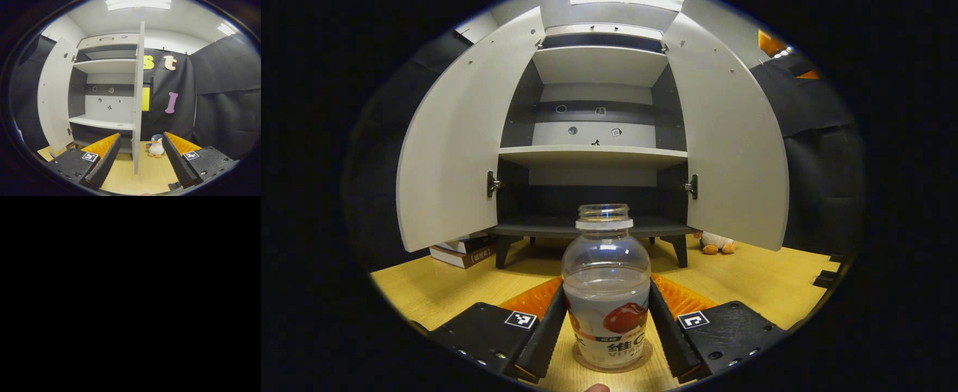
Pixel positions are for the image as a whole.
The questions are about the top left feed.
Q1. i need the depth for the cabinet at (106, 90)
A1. about 77.7 centimetres

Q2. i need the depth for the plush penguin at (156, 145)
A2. about 59.2 centimetres

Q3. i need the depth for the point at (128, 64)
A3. about 53.4 centimetres

